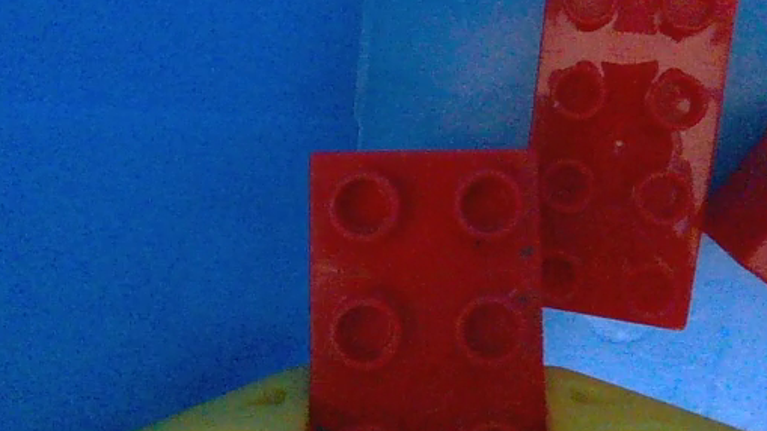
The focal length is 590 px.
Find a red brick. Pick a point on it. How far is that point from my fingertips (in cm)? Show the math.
Where the fingertips would meet: pixel (429, 398), depth ≈ 9.3 cm
Red brick: pixel (428, 332), depth ≈ 7.7 cm
Ahead = object depth − fingertip depth = 7.7 − 9.3 = -1.6 cm
Right of the fingertips ≈ 0.0 cm
Down from the fingertips ≈ -1.5 cm
Total distance = √(ahead² + right² + down²) = √((-1.6)² + 0.0² + (-1.5)²) = 2.2 cm
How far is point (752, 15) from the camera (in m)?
0.113
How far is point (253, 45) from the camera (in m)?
0.096
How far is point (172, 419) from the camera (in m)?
0.073
